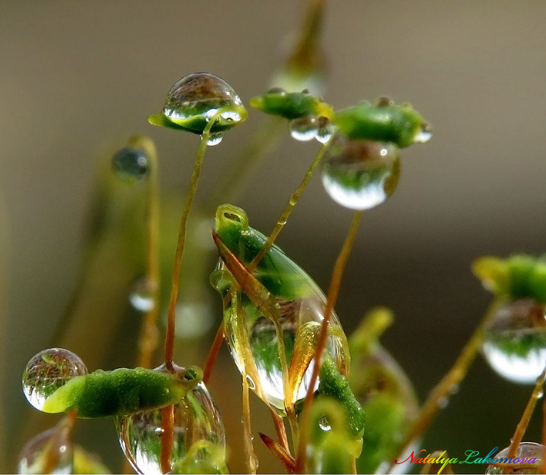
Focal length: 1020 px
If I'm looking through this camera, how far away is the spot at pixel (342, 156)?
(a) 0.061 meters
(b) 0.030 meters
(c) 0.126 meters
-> (b)
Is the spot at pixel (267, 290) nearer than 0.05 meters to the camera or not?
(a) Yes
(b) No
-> (a)
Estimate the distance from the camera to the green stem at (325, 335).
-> 0.029 meters
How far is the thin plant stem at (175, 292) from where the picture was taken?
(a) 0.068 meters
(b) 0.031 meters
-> (b)
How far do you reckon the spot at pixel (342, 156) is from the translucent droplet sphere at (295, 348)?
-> 0.006 meters
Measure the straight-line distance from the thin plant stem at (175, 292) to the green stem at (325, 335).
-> 0.005 meters
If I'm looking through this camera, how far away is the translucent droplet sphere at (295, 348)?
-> 0.030 meters
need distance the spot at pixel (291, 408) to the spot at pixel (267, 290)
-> 0.004 meters
